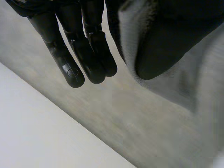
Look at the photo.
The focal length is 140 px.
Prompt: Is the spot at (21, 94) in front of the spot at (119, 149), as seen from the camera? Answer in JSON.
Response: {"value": false}

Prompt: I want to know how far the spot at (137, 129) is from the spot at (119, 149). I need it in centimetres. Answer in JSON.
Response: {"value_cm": 12.0}

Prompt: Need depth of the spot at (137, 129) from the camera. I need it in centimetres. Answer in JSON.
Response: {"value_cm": 56.9}

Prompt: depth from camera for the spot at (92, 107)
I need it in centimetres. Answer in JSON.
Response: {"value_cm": 64.0}

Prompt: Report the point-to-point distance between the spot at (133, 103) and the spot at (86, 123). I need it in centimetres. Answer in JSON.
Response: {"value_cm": 24.4}

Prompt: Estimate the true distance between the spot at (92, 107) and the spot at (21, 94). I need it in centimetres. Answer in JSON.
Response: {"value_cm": 37.2}

